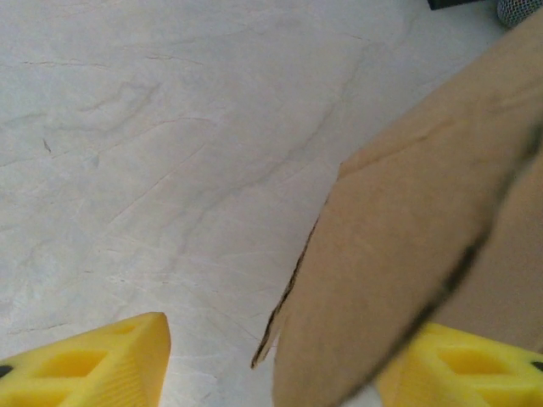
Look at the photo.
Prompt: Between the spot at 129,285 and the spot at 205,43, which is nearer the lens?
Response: The spot at 129,285.

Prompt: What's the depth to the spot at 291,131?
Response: 28.9 cm.

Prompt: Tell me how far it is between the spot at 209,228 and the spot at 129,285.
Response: 7.4 cm.

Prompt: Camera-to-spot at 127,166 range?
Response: 27.2 cm.

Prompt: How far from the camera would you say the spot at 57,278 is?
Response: 25.1 cm.

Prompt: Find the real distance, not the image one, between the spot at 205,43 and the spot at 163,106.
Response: 7.2 cm.

